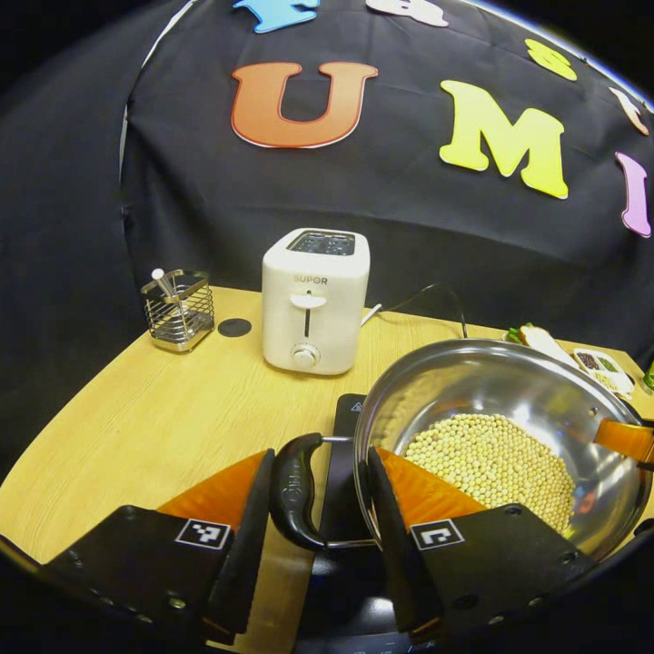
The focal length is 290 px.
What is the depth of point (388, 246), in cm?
61.1
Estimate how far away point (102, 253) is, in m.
0.509
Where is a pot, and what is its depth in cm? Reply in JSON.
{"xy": [466, 375], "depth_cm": 24.0}
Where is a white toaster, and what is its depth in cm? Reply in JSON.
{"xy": [317, 262], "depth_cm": 29.4}
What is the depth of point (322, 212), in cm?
57.8
